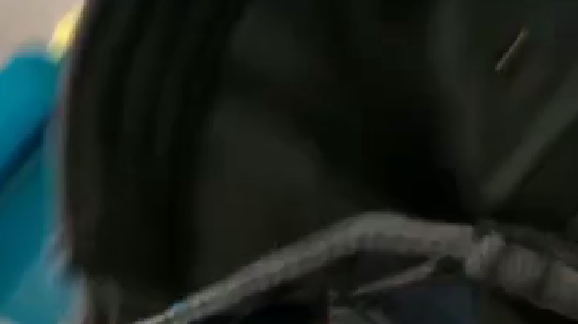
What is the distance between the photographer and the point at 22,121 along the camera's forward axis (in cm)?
43.2

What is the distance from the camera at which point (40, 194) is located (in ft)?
1.375

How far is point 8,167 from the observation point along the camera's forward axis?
43.3cm

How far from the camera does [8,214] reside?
414 millimetres

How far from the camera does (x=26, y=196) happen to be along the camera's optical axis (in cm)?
42.2

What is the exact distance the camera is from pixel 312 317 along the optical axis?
0.080 m

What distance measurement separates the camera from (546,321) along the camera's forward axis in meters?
0.072

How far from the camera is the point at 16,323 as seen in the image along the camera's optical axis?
0.359 meters

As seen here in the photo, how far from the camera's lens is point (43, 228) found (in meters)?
0.400

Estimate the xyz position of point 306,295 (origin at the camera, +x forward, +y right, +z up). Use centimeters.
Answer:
(8.5, 0.3, -2.3)
